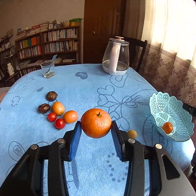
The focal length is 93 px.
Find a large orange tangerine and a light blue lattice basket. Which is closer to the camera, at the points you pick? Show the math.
Large orange tangerine: pixel (96, 123), depth ≈ 10.0 cm
Light blue lattice basket: pixel (171, 105), depth ≈ 29.0 cm
Comparison: 10.0 < 29.0
Answer: large orange tangerine
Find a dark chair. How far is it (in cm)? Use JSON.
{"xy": [141, 56], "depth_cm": 101.4}
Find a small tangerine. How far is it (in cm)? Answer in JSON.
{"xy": [167, 127], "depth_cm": 21.0}
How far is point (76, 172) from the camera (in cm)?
14.9
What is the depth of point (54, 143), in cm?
6.9
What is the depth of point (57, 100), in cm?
31.2
